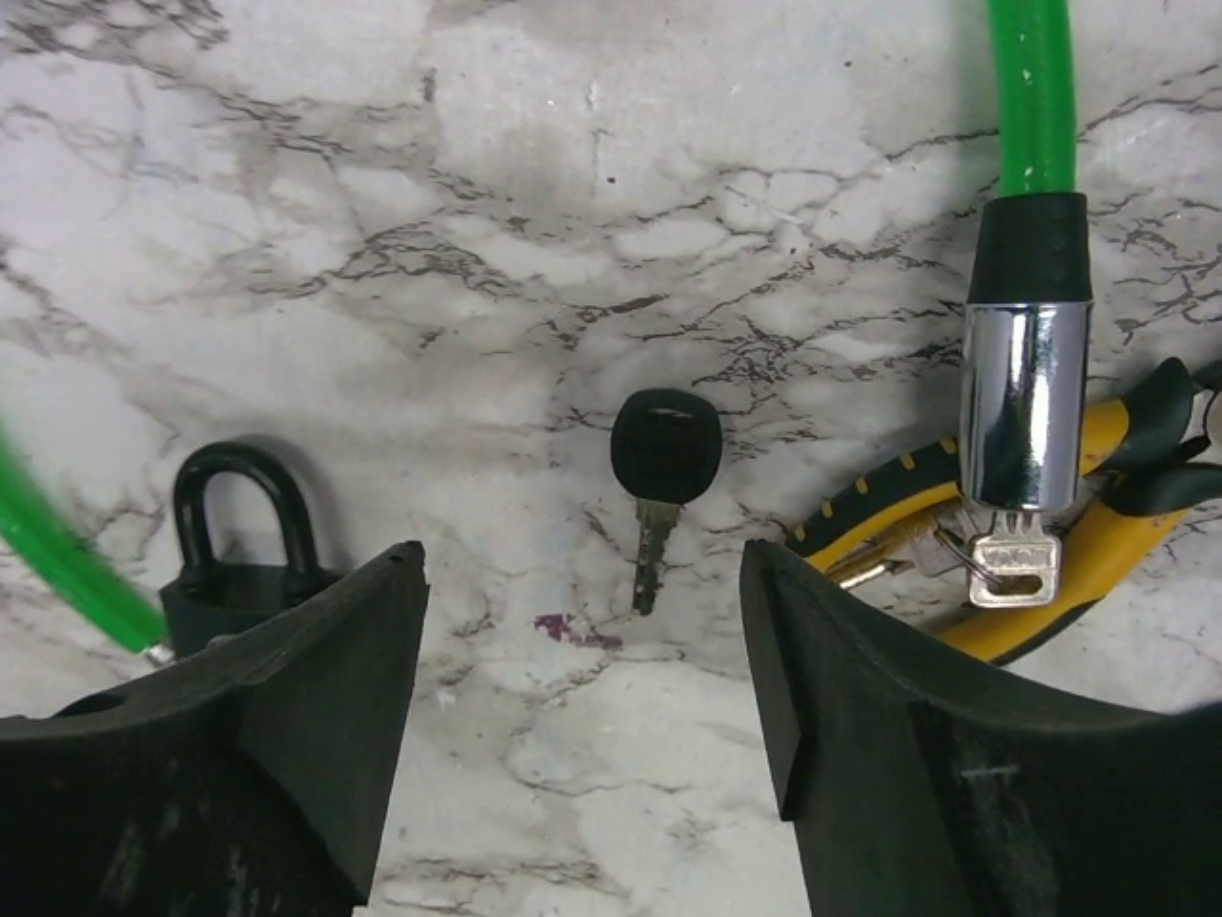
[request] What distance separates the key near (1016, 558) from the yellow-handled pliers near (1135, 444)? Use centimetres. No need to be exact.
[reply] 3 cm
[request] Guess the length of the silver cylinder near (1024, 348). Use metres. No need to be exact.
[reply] 0.04 m
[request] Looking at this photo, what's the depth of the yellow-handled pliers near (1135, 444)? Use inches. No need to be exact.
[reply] 6 in
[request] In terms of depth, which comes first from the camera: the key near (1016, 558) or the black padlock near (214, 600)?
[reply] The key
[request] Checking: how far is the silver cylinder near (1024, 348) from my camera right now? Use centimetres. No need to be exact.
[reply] 13 cm
